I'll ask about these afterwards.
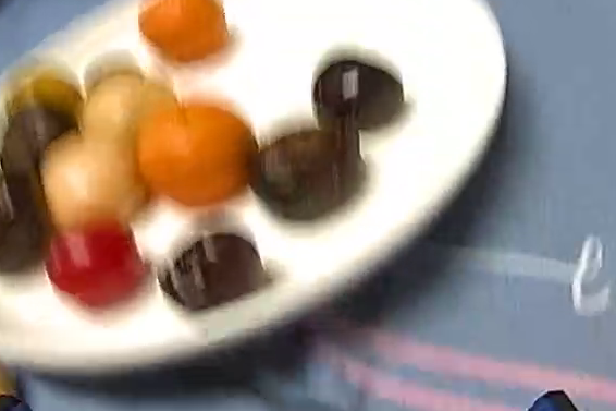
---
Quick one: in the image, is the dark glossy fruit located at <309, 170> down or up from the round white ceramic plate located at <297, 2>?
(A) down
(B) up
(A)

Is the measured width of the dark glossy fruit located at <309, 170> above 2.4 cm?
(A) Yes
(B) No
(A)

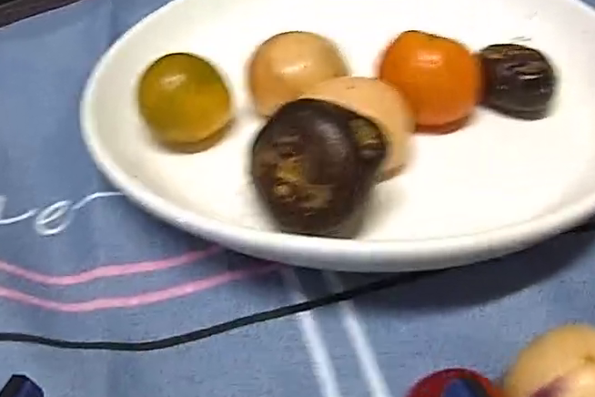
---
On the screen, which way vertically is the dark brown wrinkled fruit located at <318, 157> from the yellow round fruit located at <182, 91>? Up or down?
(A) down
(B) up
(A)

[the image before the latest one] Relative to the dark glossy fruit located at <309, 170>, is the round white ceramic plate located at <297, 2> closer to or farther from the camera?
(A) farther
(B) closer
(A)

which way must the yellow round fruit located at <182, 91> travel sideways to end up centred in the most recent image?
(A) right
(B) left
(A)

